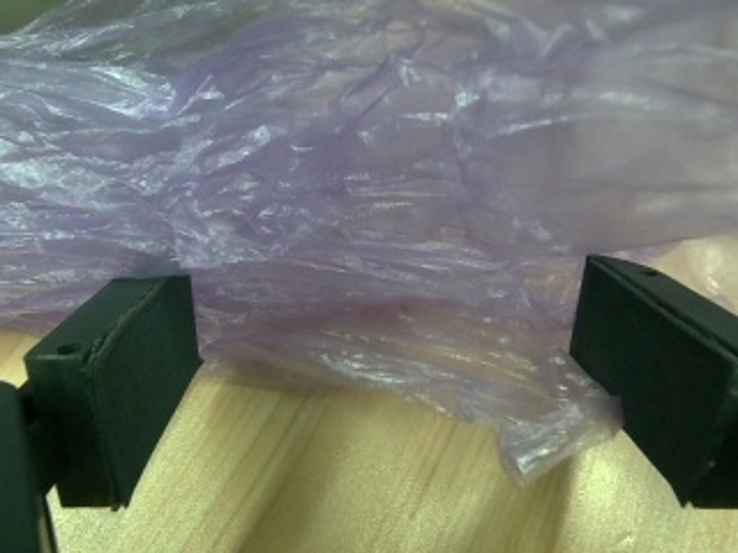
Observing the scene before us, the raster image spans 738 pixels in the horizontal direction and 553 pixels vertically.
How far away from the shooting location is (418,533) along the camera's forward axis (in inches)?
3.82

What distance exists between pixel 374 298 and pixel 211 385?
37 millimetres

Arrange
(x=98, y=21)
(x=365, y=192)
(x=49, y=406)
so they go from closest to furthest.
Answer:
1. (x=49, y=406)
2. (x=365, y=192)
3. (x=98, y=21)

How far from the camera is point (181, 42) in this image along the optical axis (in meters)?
0.147

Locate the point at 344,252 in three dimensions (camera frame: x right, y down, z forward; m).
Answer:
(-0.005, -0.005, 0.106)

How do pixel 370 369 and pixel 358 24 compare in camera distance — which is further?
pixel 358 24

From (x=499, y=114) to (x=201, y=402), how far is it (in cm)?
10.8

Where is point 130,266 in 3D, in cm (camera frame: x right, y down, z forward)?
(-4.7, -0.2, 9.7)

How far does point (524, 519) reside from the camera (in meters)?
0.099

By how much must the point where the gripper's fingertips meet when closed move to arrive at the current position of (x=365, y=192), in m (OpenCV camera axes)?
(-0.005, -0.028, 0.005)

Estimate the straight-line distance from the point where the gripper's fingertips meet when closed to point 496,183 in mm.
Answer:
43

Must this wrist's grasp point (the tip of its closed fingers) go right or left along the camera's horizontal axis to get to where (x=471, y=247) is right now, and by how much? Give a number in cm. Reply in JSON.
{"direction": "right", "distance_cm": 1.8}

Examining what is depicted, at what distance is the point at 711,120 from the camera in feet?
0.476

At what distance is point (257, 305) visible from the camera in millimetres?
99

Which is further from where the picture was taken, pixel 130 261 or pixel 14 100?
pixel 14 100

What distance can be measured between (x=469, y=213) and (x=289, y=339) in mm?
52

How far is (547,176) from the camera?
12.9cm

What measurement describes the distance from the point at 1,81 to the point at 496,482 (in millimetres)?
152

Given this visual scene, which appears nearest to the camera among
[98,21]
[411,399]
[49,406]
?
[49,406]

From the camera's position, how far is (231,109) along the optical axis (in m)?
0.130

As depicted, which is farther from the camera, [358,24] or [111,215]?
[358,24]

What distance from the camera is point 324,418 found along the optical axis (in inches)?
4.20

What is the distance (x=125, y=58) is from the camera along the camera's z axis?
14.1 centimetres

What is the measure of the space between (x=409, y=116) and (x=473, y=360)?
7.2cm

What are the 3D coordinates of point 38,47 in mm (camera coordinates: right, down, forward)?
(-96, -66, 139)

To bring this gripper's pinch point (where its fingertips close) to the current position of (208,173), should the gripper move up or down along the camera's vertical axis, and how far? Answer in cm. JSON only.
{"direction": "up", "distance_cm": 3.2}
